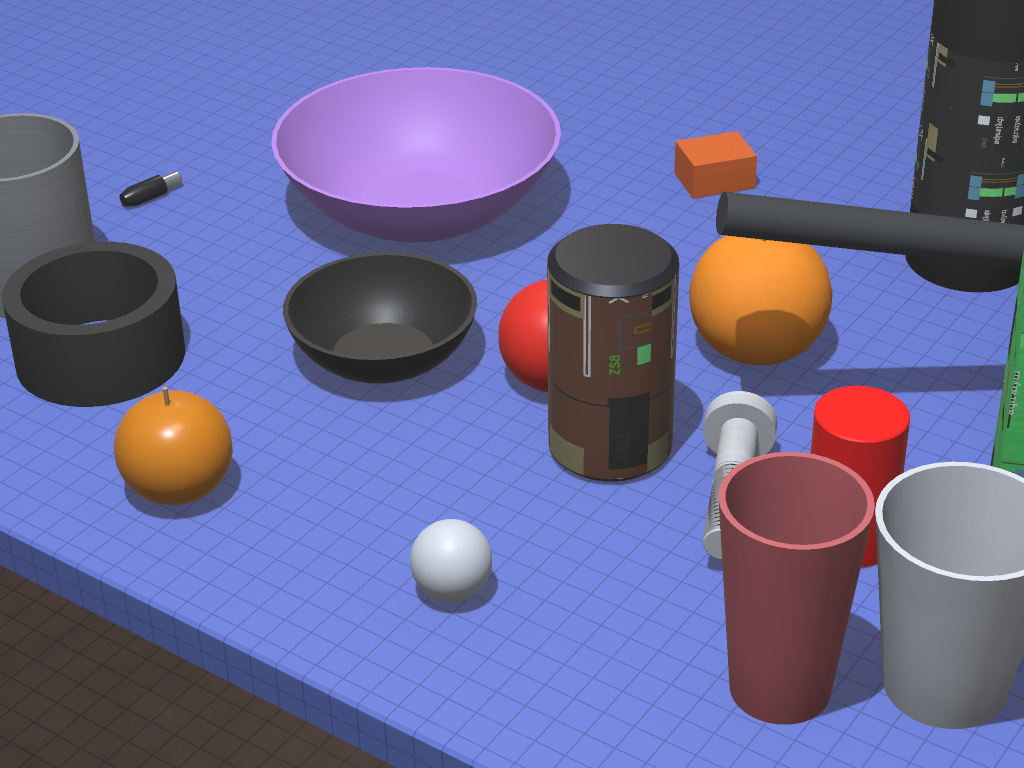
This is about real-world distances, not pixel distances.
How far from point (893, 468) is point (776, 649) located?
133 mm

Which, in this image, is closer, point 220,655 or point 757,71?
point 220,655

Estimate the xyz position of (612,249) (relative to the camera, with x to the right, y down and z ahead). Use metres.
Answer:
(0.050, -0.067, 1.015)

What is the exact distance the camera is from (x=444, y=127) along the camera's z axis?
4.363ft

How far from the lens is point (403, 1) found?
153.7 centimetres

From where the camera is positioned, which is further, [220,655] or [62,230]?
[62,230]

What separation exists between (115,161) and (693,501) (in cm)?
50.9

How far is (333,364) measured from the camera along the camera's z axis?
1.102 m

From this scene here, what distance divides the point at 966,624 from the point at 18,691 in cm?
116.0

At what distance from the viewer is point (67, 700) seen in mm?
1807

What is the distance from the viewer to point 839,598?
86.9 centimetres

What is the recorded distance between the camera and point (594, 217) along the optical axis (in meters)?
1.276

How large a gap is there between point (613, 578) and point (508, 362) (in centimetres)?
16.2

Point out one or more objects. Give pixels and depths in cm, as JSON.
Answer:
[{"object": "bolt", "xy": [733, 443], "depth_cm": 103.7}]

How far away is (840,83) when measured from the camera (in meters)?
1.417

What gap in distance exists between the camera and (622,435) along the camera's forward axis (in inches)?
40.82

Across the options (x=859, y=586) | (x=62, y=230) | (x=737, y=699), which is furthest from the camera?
(x=62, y=230)

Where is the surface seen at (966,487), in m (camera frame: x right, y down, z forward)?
(0.204, 0.047, 0.911)
